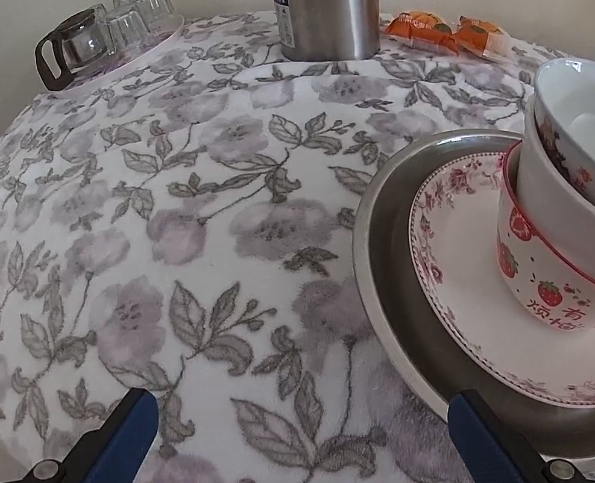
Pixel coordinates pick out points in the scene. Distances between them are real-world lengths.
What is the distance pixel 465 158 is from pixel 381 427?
180 mm

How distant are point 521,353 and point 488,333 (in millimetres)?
22

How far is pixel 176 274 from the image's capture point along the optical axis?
10.26 inches

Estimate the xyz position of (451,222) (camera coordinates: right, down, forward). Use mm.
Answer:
(97, -14, 220)

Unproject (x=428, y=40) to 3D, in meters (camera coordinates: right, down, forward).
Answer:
(0.163, -0.262, 0.403)

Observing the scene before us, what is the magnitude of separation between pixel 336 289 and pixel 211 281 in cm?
8.7

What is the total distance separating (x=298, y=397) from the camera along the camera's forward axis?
201mm

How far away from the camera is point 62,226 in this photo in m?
0.312

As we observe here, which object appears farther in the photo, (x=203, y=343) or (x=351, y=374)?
(x=203, y=343)

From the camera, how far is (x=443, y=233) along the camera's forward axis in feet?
0.701

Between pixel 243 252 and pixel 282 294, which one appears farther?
pixel 243 252

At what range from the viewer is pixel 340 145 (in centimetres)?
32.1

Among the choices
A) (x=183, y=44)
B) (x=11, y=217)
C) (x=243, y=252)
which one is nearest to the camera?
(x=243, y=252)

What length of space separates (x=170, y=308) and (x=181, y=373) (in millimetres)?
49

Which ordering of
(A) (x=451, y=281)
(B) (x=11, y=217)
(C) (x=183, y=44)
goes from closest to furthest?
(A) (x=451, y=281) → (B) (x=11, y=217) → (C) (x=183, y=44)

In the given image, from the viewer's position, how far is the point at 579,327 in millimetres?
149

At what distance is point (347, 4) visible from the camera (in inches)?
13.86

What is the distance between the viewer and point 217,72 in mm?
434

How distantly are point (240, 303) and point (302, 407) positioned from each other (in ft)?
0.266

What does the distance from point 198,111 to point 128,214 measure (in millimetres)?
134

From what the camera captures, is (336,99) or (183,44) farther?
(183,44)

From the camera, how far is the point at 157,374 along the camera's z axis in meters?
0.218

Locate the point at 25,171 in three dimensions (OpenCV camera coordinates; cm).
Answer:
(-35.9, -10.6, 38.9)
